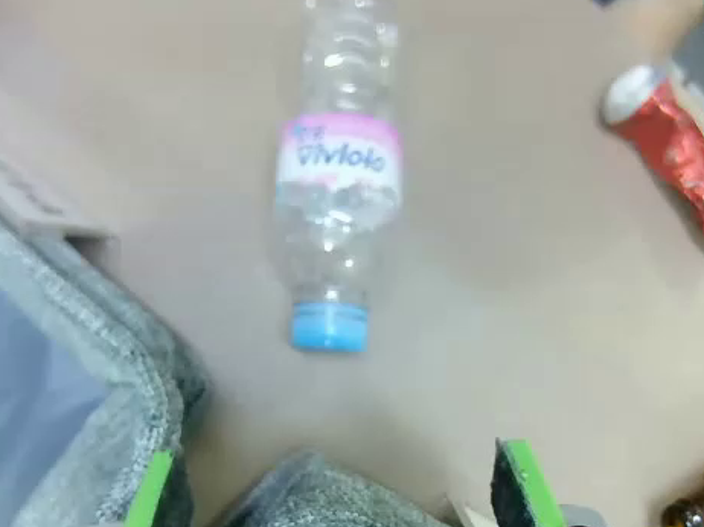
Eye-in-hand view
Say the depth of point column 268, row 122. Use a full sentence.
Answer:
Point column 268, row 122 lies at roughly 10.7 inches from the camera.
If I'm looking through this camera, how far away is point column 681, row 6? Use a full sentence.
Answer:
The distance between the camera and point column 681, row 6 comes out to 14.3 inches.
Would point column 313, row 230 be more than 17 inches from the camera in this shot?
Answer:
nope
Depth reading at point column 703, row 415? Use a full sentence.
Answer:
The camera depth at point column 703, row 415 is 11.2 inches.
